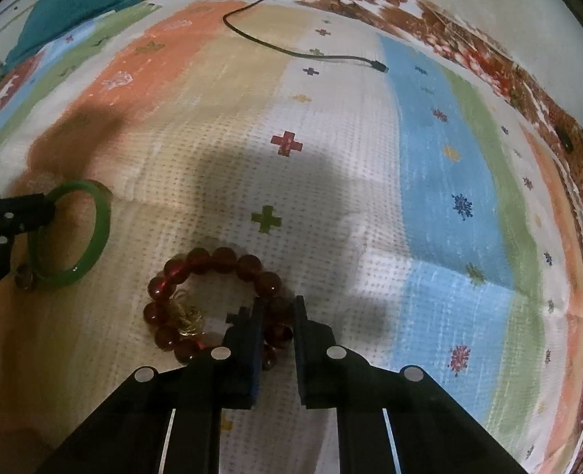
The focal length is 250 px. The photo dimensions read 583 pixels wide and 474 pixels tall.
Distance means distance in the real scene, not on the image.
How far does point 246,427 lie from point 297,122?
18.8 cm

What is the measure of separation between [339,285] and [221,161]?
98 millimetres

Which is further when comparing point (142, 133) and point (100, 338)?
point (142, 133)

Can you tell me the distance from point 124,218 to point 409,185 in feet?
0.61

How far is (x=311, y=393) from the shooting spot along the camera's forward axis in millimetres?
63

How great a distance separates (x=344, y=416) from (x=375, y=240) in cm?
10.0

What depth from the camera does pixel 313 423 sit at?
97 mm

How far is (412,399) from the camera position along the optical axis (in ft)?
0.18

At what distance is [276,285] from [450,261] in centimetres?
11.5

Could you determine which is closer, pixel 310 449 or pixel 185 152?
pixel 310 449

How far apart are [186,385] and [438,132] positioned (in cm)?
26.5

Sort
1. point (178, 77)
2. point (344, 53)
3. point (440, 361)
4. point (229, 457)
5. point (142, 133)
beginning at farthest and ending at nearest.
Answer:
point (344, 53) > point (178, 77) > point (142, 133) > point (440, 361) > point (229, 457)

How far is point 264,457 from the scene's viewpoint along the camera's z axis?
87 mm

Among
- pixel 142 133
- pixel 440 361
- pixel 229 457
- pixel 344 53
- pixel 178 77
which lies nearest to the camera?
pixel 229 457

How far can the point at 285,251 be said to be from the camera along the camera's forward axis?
0.13m

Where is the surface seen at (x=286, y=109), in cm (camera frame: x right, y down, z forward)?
(-0.3, -9.4, 16.8)

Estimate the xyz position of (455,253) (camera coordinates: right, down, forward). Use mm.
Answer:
(112, 10, 143)

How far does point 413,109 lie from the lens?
20.1 centimetres

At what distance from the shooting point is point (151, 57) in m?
0.18

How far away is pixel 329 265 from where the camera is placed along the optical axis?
126mm

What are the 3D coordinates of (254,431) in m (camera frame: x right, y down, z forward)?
(-0.017, 0.094, 0.093)

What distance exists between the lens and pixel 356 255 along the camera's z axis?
0.13 metres

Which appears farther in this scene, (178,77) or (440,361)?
(178,77)
